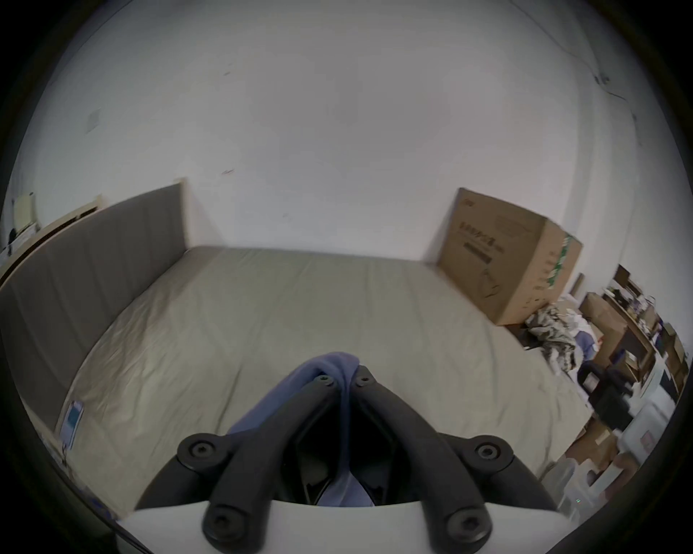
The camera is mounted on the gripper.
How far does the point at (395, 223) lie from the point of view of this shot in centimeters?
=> 109 cm
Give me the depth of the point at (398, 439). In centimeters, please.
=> 5 cm
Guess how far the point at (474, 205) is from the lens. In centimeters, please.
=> 91 cm
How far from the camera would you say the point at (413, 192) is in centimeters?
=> 101 cm
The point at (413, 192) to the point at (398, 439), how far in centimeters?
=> 114 cm
